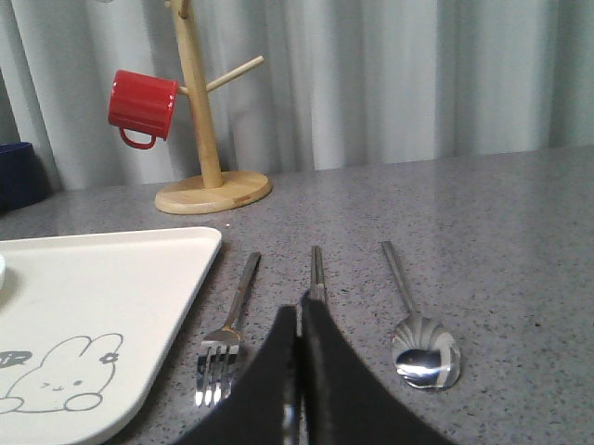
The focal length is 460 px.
Could a small rightward step, from the camera's view, help line the gripper up with the oval-bowled spoon near column 425, row 352?
[A] yes
[B] no
[A] yes
When the gripper slides sideways to push the oval-bowled spoon near column 425, row 352, which side of the gripper leads, left or right, from the camera's view?
[A] right
[B] left
[A] right
If the left and right halves of the photo were swapped, would the part of the white plate near column 96, row 305 end up in the right half?
[A] yes
[B] no
[A] yes
